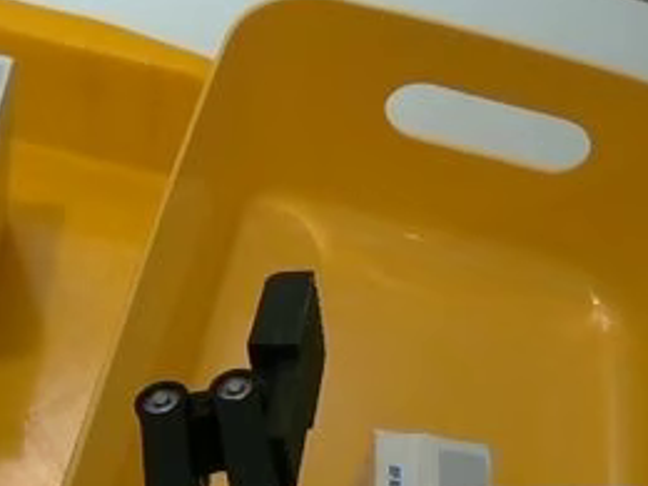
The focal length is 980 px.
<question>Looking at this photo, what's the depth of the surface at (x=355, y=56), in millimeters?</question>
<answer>351 millimeters</answer>
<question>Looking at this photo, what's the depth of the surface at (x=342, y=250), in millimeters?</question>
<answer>418 millimeters</answer>
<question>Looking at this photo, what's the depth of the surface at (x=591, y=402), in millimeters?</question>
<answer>407 millimeters</answer>
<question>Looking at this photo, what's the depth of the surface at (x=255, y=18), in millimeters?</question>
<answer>325 millimeters</answer>
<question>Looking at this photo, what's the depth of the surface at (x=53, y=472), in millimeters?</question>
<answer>354 millimeters</answer>
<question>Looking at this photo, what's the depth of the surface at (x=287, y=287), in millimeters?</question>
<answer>174 millimeters</answer>
